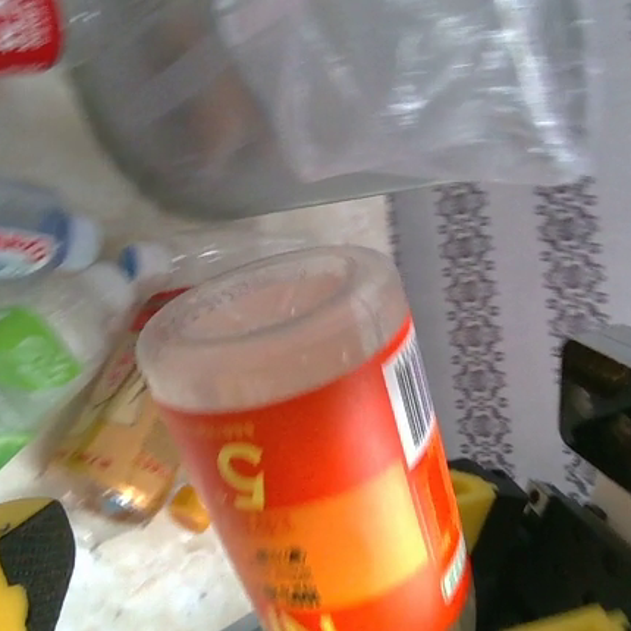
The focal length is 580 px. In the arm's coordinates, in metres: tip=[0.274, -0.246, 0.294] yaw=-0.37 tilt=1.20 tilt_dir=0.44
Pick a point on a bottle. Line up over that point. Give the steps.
Bottle: pixel (317, 465)
Going straight down, the gripper lands: left of the picture
Offset right in the picture ≈ 0.006 m
Offset up in the picture ≈ 0.011 m
Picture right, in the arm's axes = (cos(yaw), sin(yaw)) = (cos(-0.37), sin(-0.37)) = (0.932, -0.362)
Picture up, in the arm's axes = (-sin(yaw), cos(yaw)) = (0.362, 0.932)
Move = offset right · picture right + offset up · picture up = 0.006 · (0.932, -0.362) + 0.011 · (0.362, 0.932) = (0.010, 0.008) m
Goal = tip + move = (0.274, -0.246) + (0.010, 0.008) = (0.284, -0.238) m
Distance to move = √(0.010² + 0.008²) = 0.013 m
Lined up to begin with (within 0.02 m)? 0.013 < 0.02, so yes
